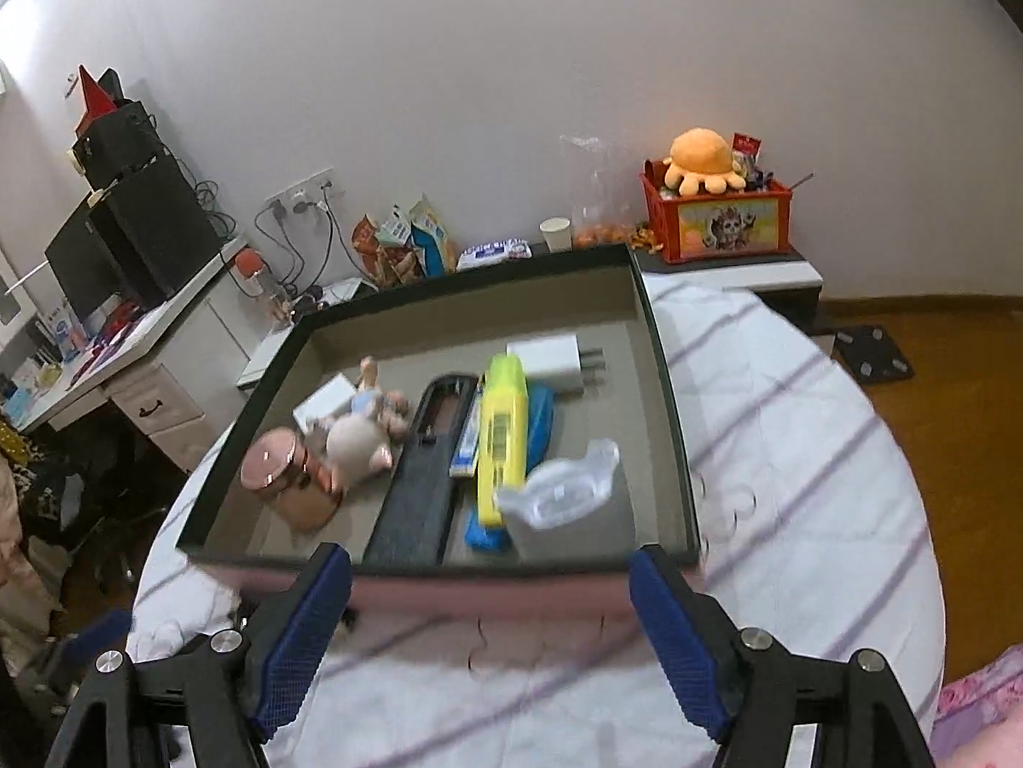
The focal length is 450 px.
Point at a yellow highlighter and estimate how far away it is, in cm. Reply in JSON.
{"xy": [505, 388], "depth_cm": 24.8}
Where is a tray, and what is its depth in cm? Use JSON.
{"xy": [429, 330], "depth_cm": 35.6}
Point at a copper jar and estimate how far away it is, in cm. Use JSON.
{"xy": [280, 470], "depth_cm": 23.6}
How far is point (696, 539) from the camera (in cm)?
13.9
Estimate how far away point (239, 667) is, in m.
0.07
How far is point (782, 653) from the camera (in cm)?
6.4
